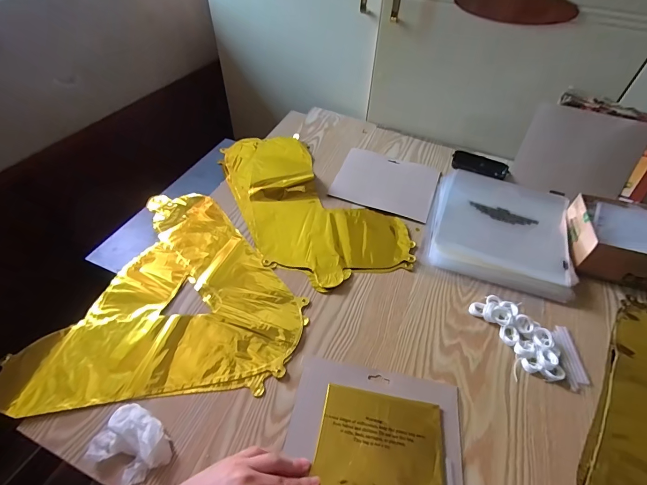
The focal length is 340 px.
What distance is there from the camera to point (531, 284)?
527 mm

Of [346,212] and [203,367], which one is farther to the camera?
[346,212]

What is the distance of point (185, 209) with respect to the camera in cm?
63.2

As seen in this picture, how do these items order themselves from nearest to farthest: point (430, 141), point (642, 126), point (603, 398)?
point (603, 398)
point (642, 126)
point (430, 141)

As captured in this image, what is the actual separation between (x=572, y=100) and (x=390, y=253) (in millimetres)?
459

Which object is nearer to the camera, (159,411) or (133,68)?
(159,411)

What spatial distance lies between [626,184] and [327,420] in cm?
70.1

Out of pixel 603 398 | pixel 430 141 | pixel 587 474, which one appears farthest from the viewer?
pixel 430 141

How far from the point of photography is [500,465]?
37.8cm

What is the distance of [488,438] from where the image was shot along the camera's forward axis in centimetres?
39.5

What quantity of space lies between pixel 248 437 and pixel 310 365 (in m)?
0.107

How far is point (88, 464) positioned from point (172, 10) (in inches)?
46.10

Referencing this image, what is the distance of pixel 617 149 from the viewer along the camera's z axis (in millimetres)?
633

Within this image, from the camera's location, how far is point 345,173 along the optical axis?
710 mm

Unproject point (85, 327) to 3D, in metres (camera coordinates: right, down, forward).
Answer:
(-0.322, 0.115, 0.463)

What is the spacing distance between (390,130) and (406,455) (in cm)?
69.0

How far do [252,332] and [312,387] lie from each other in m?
0.112

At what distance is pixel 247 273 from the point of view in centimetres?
53.2

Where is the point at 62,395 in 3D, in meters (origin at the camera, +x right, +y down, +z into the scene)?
(-0.310, 0.182, 0.405)

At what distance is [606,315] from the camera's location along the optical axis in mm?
511

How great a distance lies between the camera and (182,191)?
0.709 metres

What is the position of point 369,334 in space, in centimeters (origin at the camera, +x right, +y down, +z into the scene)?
(6.4, 12.8, 47.6)
